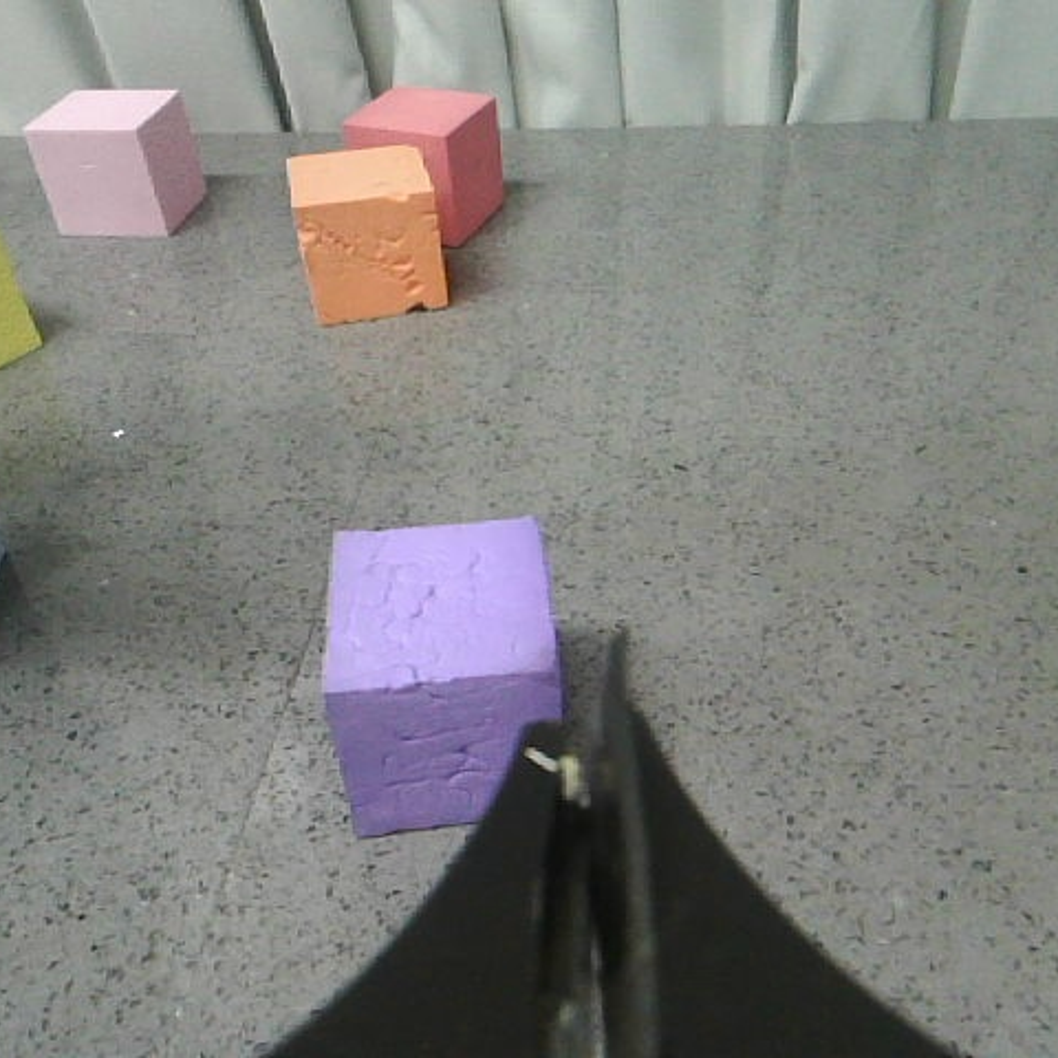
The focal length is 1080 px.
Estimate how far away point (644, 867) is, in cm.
8.3
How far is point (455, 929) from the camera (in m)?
0.076
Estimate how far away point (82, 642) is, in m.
0.363
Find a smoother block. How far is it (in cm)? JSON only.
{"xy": [452, 126], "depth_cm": 54.7}
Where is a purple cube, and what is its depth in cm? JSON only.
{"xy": [444, 644], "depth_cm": 27.4}
